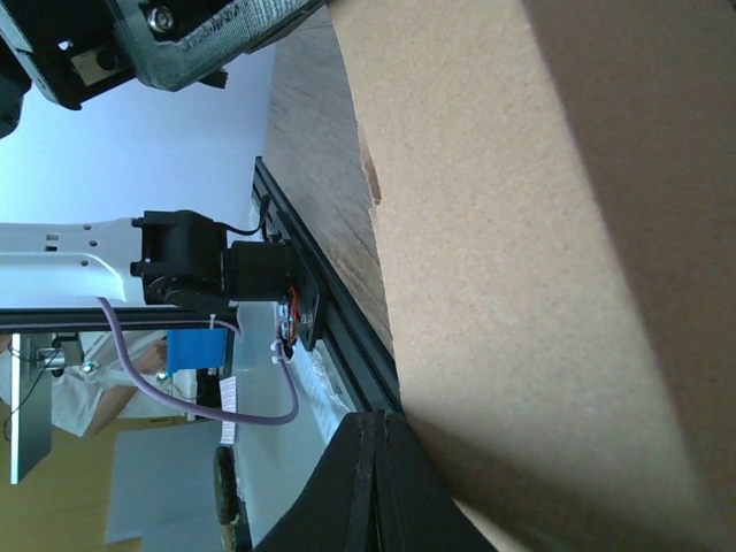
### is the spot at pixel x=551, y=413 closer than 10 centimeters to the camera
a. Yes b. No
a

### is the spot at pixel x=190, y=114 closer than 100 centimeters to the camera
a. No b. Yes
b

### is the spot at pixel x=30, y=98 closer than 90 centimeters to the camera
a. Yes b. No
a

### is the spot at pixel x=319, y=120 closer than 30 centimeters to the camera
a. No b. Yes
a

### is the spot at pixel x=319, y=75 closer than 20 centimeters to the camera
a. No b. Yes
a

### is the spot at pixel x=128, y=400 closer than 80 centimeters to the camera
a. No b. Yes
a

